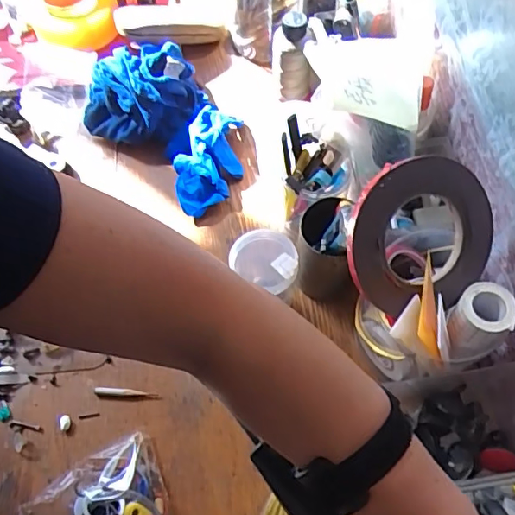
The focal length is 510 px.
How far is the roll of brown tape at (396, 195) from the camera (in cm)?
43.5
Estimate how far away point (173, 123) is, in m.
0.610
